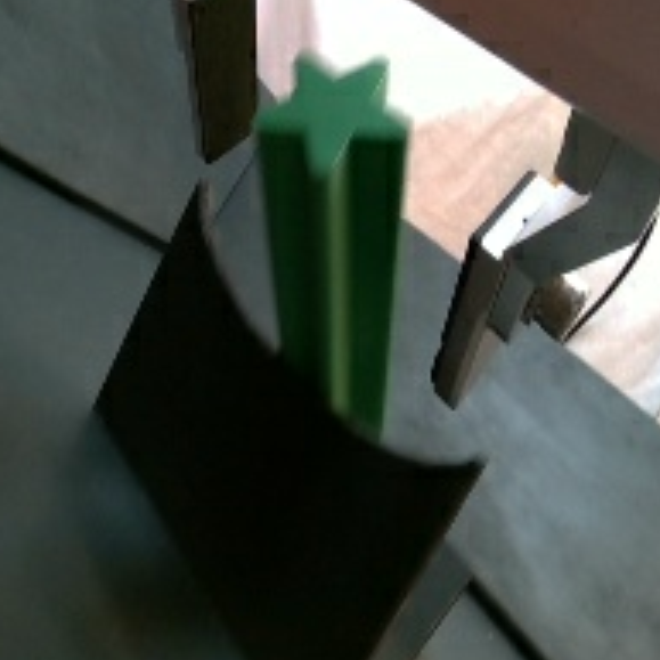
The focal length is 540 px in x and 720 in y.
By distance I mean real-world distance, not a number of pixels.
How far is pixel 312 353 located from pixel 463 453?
0.266m

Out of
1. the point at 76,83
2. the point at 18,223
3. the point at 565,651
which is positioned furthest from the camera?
the point at 76,83

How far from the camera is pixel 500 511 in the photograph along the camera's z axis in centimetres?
36.8

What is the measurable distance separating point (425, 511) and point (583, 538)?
0.912 feet

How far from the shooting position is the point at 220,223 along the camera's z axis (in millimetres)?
518

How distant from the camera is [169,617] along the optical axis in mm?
141

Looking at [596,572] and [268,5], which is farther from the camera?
[268,5]

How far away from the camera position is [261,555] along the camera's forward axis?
154mm

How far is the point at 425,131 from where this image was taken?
0.640 m

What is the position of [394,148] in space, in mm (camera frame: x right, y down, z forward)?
(14, -29, 117)

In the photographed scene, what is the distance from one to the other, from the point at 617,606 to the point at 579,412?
0.393 feet

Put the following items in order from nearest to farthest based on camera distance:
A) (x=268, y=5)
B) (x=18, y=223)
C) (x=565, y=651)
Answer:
(x=18, y=223) < (x=565, y=651) < (x=268, y=5)

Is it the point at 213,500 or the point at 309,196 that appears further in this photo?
the point at 213,500

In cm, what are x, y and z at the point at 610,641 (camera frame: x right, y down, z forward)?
(16.7, 14.0, 32.6)

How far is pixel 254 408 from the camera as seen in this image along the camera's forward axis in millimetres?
163

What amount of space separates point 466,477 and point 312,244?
57mm

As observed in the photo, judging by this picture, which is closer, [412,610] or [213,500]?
[213,500]

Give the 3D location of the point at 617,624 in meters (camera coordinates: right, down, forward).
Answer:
(0.174, 0.135, 0.333)

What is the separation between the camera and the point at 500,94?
0.615 m

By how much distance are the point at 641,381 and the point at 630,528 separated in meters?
0.191

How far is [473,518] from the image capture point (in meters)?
0.364

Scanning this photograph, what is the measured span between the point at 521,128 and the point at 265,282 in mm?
327

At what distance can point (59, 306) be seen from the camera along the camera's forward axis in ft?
0.782
